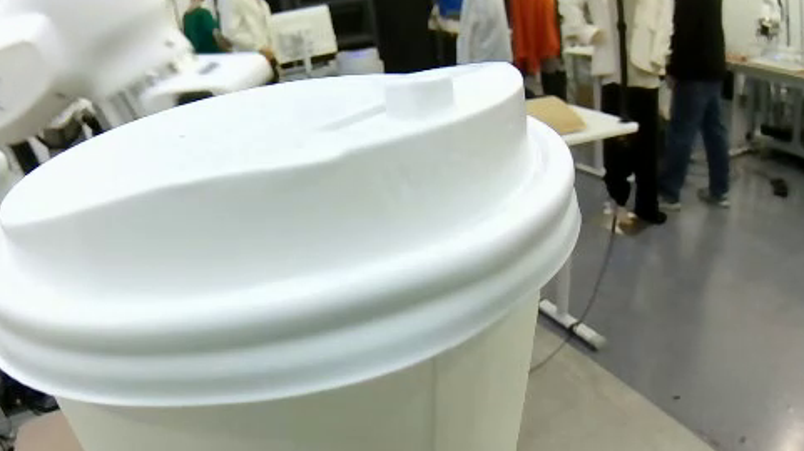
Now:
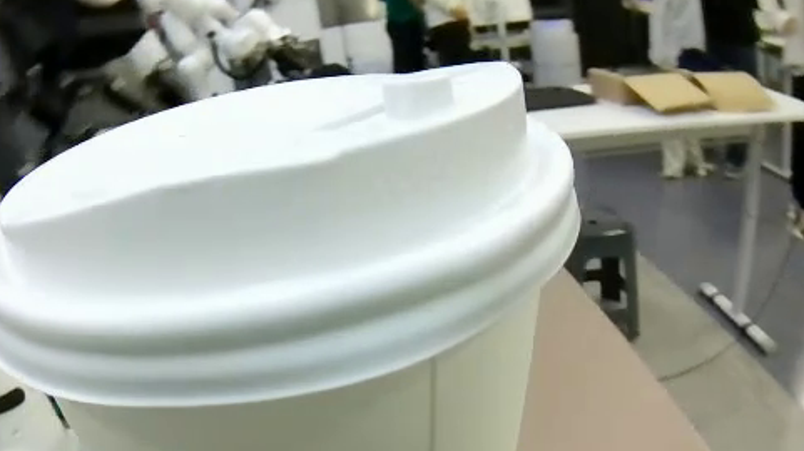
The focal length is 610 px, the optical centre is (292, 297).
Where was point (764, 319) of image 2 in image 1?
[591, 317]
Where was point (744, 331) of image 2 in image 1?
[572, 331]
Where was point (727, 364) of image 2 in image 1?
[559, 365]
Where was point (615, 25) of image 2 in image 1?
[420, 53]
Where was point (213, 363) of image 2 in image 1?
moved
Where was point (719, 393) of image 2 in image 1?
[556, 394]
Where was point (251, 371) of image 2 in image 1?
moved
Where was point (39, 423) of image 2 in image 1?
out of view
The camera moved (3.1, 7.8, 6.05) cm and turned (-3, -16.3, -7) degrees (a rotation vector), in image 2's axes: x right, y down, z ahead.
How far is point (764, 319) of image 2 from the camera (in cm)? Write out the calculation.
In image 1: (591, 317)
Lens distortion: too large to triangulate
Estimated depth: about 182.9 cm
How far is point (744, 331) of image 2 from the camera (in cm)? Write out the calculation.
In image 1: (572, 331)
Lens distortion: too large to triangulate
Estimated depth: about 180.0 cm
